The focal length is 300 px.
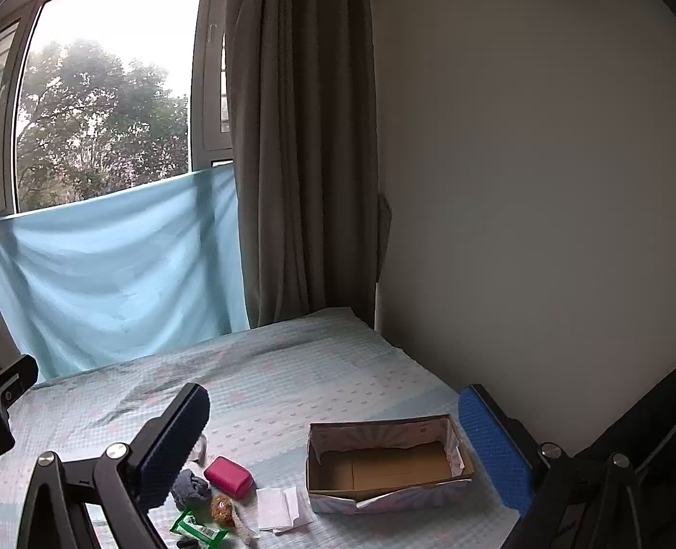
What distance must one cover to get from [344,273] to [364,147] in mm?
544

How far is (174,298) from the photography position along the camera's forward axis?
3.643ft

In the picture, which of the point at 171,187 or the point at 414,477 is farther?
the point at 171,187

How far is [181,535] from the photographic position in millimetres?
348

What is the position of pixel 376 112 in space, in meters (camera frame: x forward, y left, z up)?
(1.036, -0.153, 0.641)

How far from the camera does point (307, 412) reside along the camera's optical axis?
73.8 centimetres

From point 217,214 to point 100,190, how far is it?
0.512m

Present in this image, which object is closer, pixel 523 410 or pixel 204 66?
pixel 523 410

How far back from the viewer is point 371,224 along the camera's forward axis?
118.4cm

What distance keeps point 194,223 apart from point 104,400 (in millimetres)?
743

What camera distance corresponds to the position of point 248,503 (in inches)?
18.46

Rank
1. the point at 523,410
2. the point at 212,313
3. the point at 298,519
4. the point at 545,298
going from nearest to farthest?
the point at 298,519 < the point at 545,298 < the point at 523,410 < the point at 212,313

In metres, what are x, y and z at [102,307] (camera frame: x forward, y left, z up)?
(0.930, 0.966, -0.112)

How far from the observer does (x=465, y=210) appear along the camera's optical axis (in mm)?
812

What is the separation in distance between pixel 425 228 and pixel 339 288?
495mm

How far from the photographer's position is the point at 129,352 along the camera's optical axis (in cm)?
103.8

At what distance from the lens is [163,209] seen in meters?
0.980

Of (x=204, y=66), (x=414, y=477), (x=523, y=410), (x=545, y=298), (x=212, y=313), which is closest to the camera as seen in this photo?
(x=414, y=477)

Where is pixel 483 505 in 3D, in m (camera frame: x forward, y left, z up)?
(0.429, -0.318, -0.479)

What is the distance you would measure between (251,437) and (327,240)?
81.1cm

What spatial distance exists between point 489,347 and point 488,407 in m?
0.848

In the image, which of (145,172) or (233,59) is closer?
(233,59)

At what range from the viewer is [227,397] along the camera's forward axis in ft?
2.525
